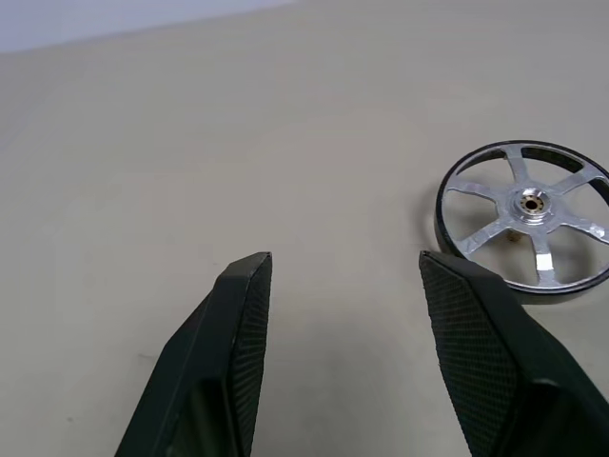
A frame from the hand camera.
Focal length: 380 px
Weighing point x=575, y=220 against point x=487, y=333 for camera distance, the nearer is point x=487, y=333.
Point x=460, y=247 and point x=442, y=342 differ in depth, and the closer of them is point x=442, y=342.
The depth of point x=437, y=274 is 9.1 centimetres.
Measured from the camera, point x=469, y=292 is 7.3 centimetres away.
